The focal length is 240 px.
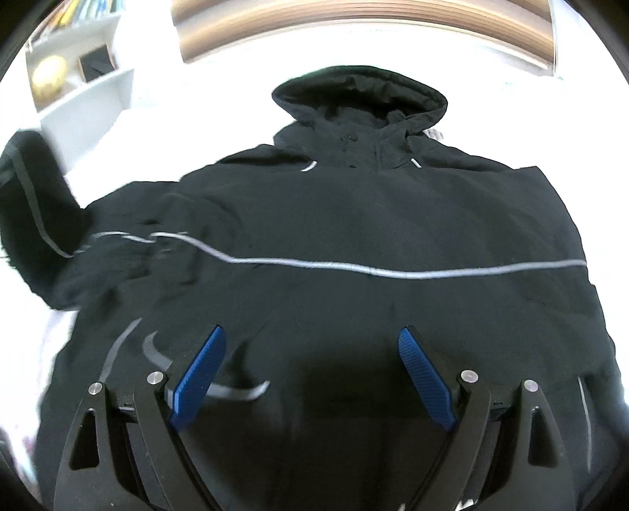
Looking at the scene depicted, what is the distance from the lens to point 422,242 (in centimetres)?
14.9

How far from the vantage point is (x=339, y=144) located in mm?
252

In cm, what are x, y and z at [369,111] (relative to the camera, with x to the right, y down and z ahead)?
(8.6, -23.1, 31.7)

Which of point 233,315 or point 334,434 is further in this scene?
point 233,315

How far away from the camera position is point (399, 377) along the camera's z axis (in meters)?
0.105

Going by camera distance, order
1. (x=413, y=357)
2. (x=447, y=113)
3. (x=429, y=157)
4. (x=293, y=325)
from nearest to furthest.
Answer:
(x=413, y=357) < (x=293, y=325) < (x=429, y=157) < (x=447, y=113)

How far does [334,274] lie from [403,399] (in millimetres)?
81

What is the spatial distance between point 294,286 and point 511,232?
16.4 centimetres

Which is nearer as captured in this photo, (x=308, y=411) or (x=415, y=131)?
(x=308, y=411)

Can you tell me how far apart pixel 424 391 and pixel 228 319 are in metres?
0.110

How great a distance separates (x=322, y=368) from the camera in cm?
11.1

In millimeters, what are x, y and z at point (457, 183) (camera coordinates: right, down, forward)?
(122, -66, 173)

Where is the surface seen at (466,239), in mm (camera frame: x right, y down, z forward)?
(106, -15, 145)

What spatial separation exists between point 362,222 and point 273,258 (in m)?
0.066

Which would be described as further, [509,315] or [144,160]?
[144,160]

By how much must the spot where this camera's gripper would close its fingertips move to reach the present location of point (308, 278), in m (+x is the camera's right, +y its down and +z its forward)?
(-0.004, -0.027, 0.018)

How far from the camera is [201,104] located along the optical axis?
1.989ft

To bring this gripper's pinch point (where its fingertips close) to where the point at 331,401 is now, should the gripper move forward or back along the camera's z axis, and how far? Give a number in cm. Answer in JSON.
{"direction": "back", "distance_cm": 2.7}

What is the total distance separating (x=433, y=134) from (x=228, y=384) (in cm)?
41.2

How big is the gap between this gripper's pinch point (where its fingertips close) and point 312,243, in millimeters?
58

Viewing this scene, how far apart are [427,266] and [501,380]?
8.4 centimetres

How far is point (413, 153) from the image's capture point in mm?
228

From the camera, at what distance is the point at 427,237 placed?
15.1 cm

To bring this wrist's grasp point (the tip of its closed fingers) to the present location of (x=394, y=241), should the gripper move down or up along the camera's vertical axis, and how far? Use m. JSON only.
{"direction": "up", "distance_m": 0.050}

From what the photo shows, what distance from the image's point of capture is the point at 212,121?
484mm

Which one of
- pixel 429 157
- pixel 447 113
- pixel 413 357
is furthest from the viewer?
pixel 447 113

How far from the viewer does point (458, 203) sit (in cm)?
16.3
